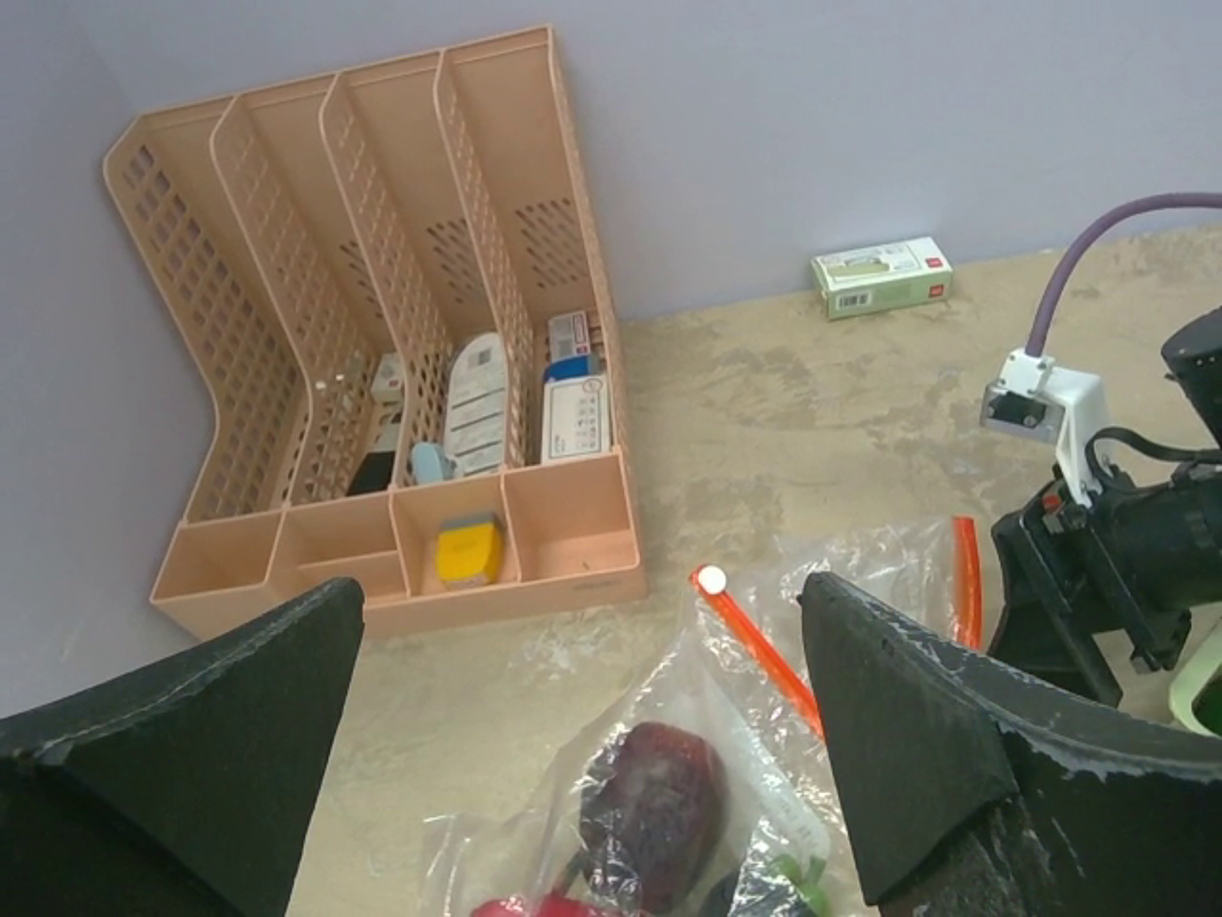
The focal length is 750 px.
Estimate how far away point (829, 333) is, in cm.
67.1
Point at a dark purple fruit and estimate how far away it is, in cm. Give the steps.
Pixel: (655, 784)
Edges: (581, 806), (722, 828)
Span in the image = sqrt((722 - 581)^2 + (828 - 806)^2) = 143 px
Physical span ≈ 7.3 cm
Depth = focal length * physical span / span in the image = 750 * 7.3 / 143 = 38.3 cm
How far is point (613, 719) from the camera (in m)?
0.443
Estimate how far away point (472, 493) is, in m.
0.520
